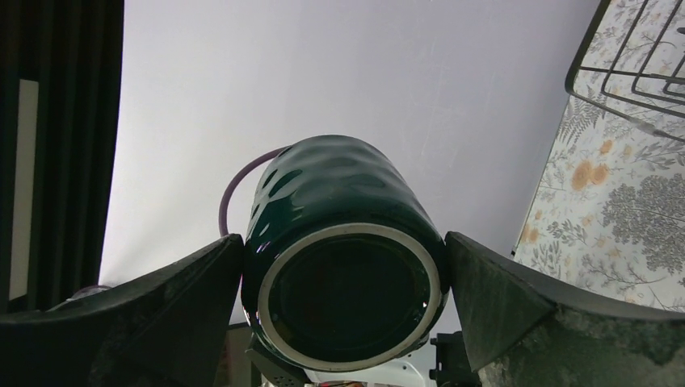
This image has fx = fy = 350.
State the lateral offset of the dark green mug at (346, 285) with respect to the gripper tips. Give it in centimetres.
=> 0.1 cm to the right.
